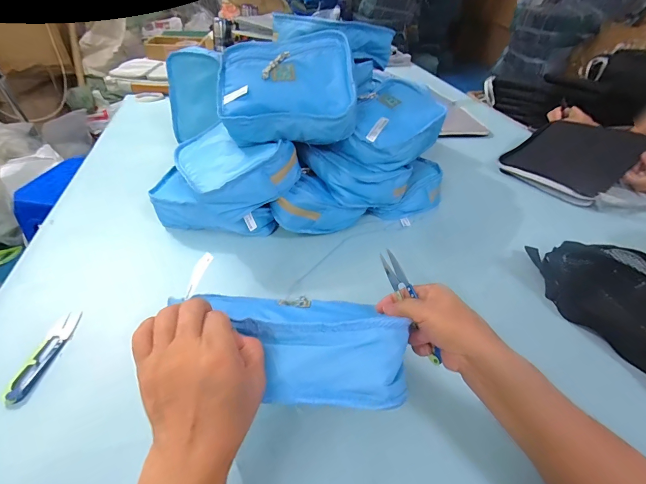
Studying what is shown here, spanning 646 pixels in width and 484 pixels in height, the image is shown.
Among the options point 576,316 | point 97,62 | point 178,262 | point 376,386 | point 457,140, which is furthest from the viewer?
point 97,62

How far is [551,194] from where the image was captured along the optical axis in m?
0.72

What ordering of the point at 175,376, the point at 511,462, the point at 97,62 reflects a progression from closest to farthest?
the point at 175,376, the point at 511,462, the point at 97,62

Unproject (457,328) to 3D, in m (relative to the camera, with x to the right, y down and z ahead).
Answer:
(0.116, 0.075, 0.289)

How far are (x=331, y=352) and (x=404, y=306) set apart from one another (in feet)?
0.30

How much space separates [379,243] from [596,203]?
1.578 feet

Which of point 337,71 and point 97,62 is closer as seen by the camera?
point 337,71

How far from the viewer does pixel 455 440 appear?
1.146 ft

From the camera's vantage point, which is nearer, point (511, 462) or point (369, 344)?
point (369, 344)

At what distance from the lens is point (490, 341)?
0.941 ft

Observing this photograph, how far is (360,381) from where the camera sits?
0.868 feet

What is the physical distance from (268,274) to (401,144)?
12.09 inches

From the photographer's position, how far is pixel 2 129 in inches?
58.93

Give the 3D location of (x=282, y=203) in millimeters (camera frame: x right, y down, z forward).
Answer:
(-66, -64, 548)

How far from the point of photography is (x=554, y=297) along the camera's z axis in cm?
50.4

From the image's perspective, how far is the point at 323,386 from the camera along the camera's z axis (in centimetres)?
26.4

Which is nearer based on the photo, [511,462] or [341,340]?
[341,340]

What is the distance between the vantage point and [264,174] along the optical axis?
0.51m

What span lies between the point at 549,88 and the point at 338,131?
0.86 m

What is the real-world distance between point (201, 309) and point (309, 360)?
0.306 feet

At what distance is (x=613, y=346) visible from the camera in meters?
0.44

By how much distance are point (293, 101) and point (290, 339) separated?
0.38 meters

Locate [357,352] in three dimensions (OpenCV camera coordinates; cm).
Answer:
(2.8, 8.9, 26.9)
